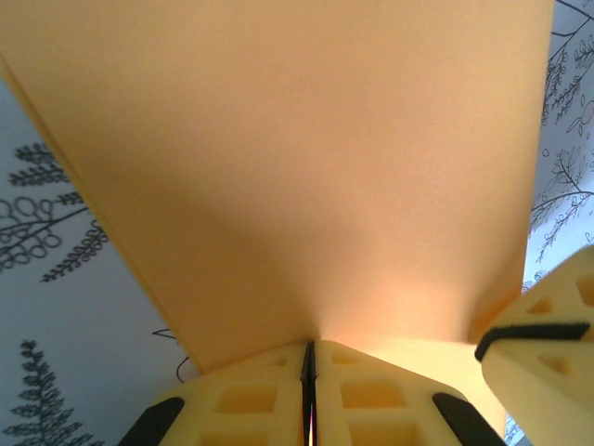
So how far away from us is the surface at x=195, y=207 in this picture? [inches] Just the number. Answer: 2.5
What's the depth of the surface at x=242, y=110 in this frame? [inches] Just the number. Answer: 2.4
I'd like the distance from the camera to the surface at x=379, y=188. [inches] Just the number. Answer: 3.3
Q: distance between the surface at x=225, y=306 and the surface at x=340, y=369? [inches] Just the number. Answer: 1.0
Tell me the distance between the camera and the surface at x=340, y=369. [inches] Just the number. Answer: 2.8
What's the distance from my viewpoint to the surface at x=266, y=105? [inches] Just the number. Answer: 2.5
Seen from the camera, which is farther off, the surface at x=470, y=236 or the surface at x=225, y=306? Answer: surface at x=470, y=236
